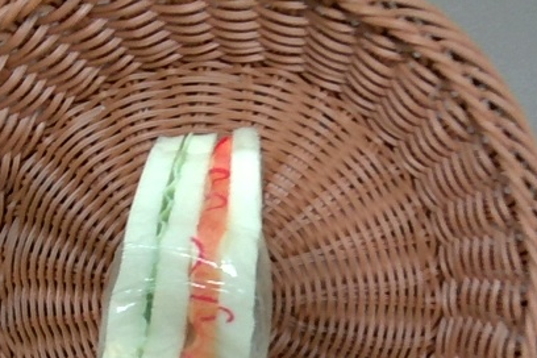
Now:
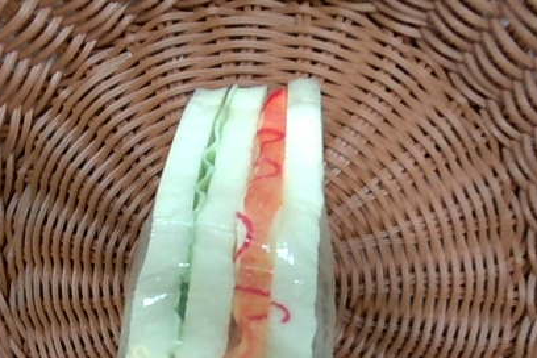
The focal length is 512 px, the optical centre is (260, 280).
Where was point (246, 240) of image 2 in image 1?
[199, 259]
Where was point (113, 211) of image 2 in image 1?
[91, 238]
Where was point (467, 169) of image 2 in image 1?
[386, 196]
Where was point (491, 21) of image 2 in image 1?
[391, 81]
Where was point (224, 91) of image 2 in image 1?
[181, 138]
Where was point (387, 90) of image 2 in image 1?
[316, 134]
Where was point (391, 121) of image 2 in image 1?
[321, 159]
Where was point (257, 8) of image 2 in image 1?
[208, 69]
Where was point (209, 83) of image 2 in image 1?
[170, 131]
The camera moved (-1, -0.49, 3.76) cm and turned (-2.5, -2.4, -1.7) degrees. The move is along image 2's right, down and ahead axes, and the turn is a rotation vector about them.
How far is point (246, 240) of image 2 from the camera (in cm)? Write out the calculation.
Match in image 1: (199, 259)
Lens distortion: small
Corrected for the turn = (199, 259) rotated by (2.5, 2.4, 1.7) degrees = (221, 235)
Shift in x = 221 − 246 = -25 px
Pixels from centre = 221 − 260 = -39 px
Depth = (focal length × move right − pixels from centre × move ahead) ÷ shift = (512 × (-1) − (-39) × 3.76) ÷ (-25) = (-512 − (-146.64)) ÷ (-25) = -365.36 ÷ (-25) = 14.6 cm
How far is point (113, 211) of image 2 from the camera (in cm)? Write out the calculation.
Match in image 1: (91, 238)
Lens distortion: small
Corrected for the turn = (91, 238) rotated by (2.5, 2.4, 1.7) degrees = (115, 211)
Shift in x = 115 − 113 = 2 px, too small to triangulate
Depth by eye ≈ 21.2 cm
